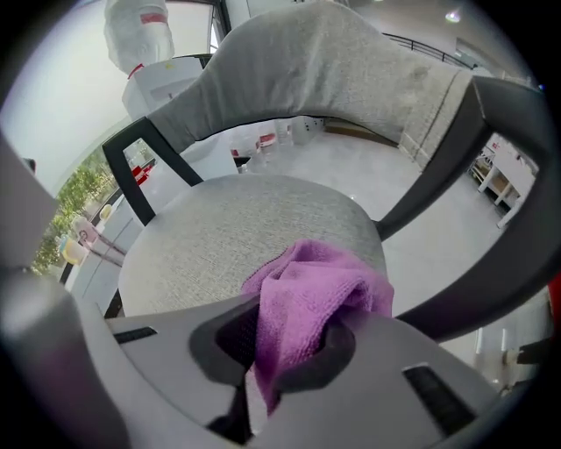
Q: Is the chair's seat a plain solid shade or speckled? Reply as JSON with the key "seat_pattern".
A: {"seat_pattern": "speckled"}
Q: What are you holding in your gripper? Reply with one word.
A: Cloth
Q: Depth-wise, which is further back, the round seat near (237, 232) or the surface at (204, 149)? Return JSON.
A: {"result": "surface at (204, 149)"}
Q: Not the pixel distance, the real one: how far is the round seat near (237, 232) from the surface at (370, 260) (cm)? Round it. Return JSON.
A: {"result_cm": 17}
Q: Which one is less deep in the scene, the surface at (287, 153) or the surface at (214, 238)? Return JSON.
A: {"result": "surface at (214, 238)"}
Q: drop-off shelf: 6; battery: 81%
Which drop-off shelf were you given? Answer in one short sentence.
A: The drop-off shelf is 6.
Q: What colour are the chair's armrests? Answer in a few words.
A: Black or dark grey
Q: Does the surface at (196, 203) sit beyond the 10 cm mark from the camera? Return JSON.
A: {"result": true}
